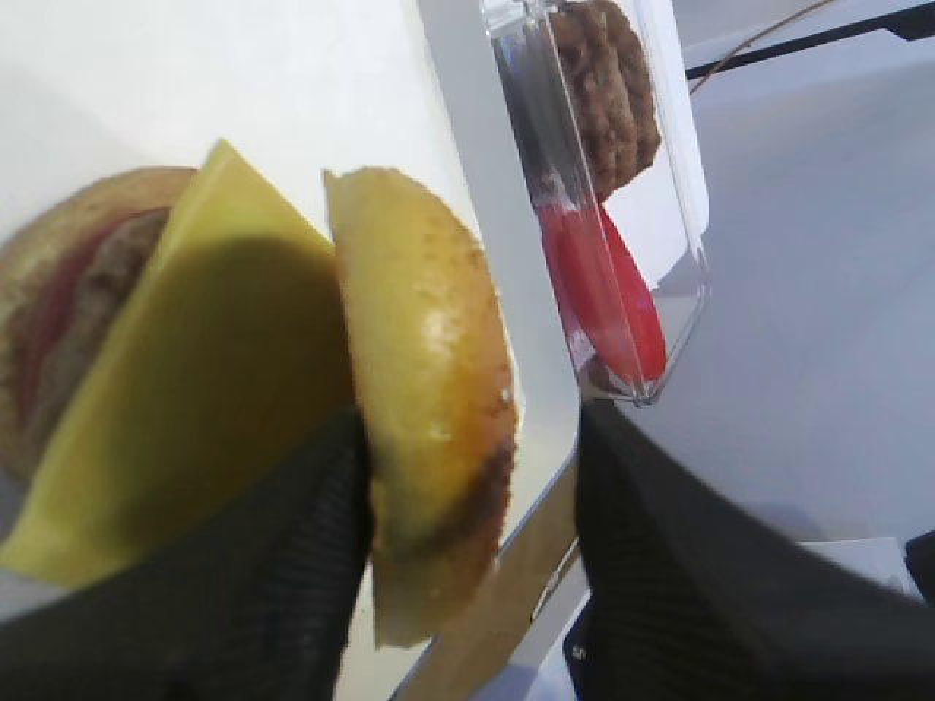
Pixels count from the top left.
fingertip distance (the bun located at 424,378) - 2.6 centimeters.
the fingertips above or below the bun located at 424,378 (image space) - Below.
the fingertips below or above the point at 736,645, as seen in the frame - Above.
